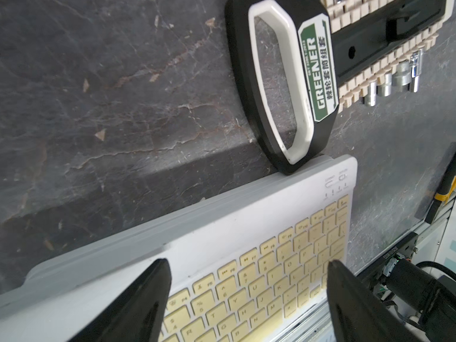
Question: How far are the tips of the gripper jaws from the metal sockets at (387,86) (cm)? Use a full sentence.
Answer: The Euclidean distance from the gripper fingertips to the metal sockets at (387,86) is 23 cm.

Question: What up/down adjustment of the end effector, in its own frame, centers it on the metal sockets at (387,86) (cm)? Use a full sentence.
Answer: The up/down offset of the metal sockets at (387,86) from the tool axis, in the tool frame, is 6 cm up.

